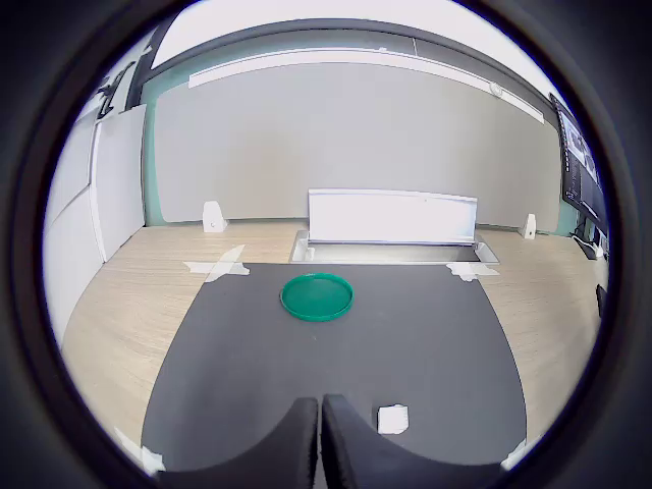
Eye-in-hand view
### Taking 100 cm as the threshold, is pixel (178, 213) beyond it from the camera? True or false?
False.

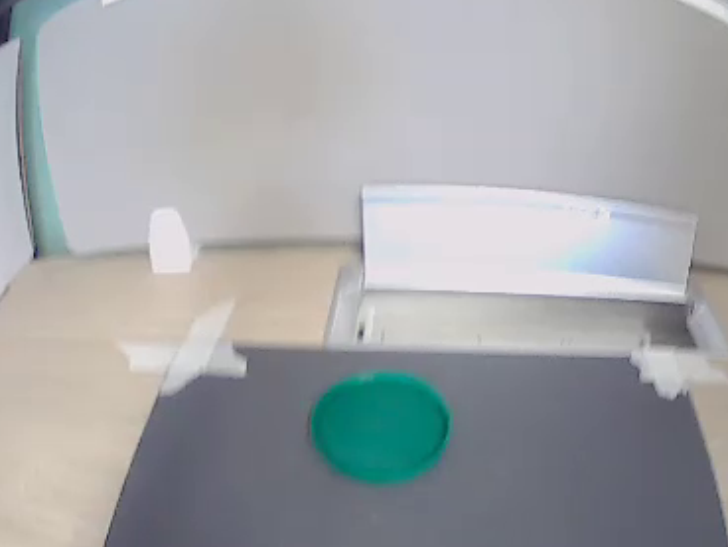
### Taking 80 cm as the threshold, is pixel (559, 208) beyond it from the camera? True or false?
False.

